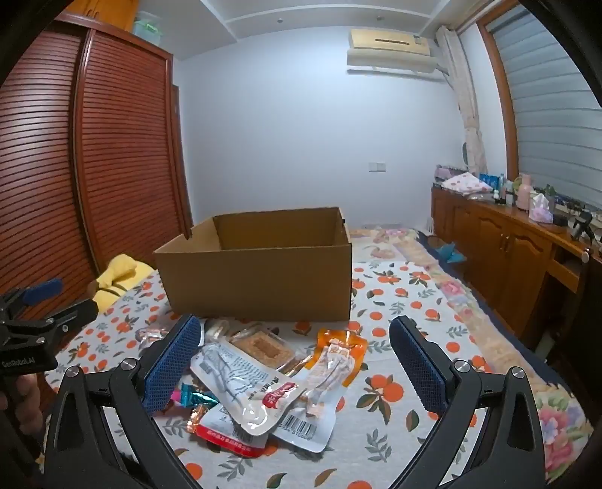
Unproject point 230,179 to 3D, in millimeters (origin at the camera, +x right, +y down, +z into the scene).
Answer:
(-651, -708, 2213)

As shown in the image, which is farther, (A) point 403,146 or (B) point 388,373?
(A) point 403,146

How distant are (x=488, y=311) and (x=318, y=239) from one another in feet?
2.38

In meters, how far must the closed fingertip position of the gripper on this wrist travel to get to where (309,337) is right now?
0.20

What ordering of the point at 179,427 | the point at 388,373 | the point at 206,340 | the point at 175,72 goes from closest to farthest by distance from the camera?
1. the point at 179,427
2. the point at 388,373
3. the point at 206,340
4. the point at 175,72

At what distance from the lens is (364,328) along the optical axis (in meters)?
0.31

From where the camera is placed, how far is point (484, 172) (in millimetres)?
1437

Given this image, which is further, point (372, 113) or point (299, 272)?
point (372, 113)

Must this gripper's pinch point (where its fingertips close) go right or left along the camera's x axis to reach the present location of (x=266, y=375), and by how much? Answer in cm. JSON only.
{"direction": "left", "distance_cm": 3.1}

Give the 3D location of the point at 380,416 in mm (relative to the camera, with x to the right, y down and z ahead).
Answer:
(85, 166, 175)

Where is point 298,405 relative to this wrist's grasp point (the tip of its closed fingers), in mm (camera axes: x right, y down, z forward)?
(2, 108, 50)

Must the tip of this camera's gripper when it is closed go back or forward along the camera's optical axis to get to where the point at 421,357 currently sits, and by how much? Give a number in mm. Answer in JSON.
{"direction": "back", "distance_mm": 58}

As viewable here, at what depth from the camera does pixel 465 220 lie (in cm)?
144.2

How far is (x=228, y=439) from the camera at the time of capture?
0.15m

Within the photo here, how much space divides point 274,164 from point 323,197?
571 millimetres

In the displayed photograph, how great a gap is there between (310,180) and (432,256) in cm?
138.8

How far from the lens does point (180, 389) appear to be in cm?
21.0

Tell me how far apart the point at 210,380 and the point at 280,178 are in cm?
211.3

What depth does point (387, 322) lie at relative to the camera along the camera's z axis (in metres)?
0.31

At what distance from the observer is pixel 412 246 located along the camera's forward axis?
124.5 centimetres

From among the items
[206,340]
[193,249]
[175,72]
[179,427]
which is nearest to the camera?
[179,427]

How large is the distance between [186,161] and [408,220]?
242.3cm

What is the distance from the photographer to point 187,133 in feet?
6.76

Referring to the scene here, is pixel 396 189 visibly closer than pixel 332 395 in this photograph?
No

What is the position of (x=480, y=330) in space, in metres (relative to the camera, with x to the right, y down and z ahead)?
(0.612, 0.267, 0.546)

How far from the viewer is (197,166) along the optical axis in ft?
7.18

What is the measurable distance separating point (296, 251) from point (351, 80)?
2211 mm
